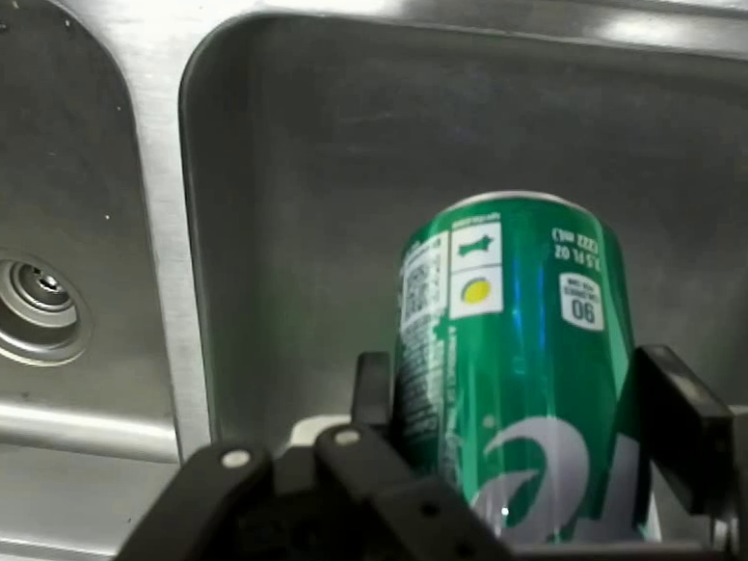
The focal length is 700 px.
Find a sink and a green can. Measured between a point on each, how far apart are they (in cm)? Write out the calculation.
Sink: at (166, 194), depth ~ 35.2 cm
Green can: at (518, 302), depth ~ 14.5 cm
Offset in the image plane ~ 14.8 cm
Depth offset = 35.2 - 14.5 = 20.7 cm
Total distance = sqrt(offset in the image plane**2 + depth offset**2) = sqrt(14.8**2 + 20.7**2) = 25.4 cm
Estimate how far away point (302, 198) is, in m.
0.480
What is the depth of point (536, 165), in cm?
45.5
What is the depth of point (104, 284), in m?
0.560
